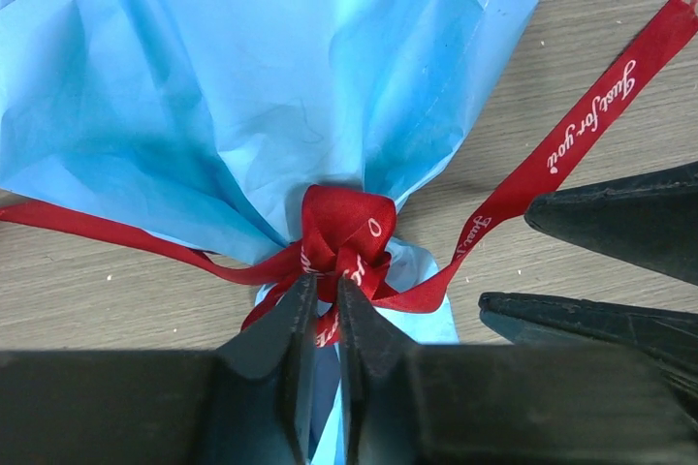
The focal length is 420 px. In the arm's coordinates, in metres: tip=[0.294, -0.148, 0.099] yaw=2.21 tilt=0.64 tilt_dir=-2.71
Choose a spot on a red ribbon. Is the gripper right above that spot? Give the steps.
Red ribbon: at (348, 217)
Going straight down, the gripper lands at: (302, 228)
Offset right in the picture ≈ 0.009 m
Offset up in the picture ≈ 0.024 m
Picture right, in the arm's axes = (cos(yaw), sin(yaw)) = (cos(2.21), sin(2.21)) = (-0.597, 0.803)
Picture up, in the arm's axes = (-sin(yaw), cos(yaw)) = (-0.803, -0.597)
Move = offset right × picture right + offset up × picture up = 0.009 × (-0.597, 0.803) + 0.024 × (-0.803, -0.597) = (-0.025, -0.007) m
Target = tip + move = (0.294, -0.148) + (-0.025, -0.007) = (0.269, -0.155) m
Distance to move = √((-0.025)² + (-0.007)²) = 0.026 m
Lined up (within 0.02 m)? 0.026 ≥ 0.02, so no
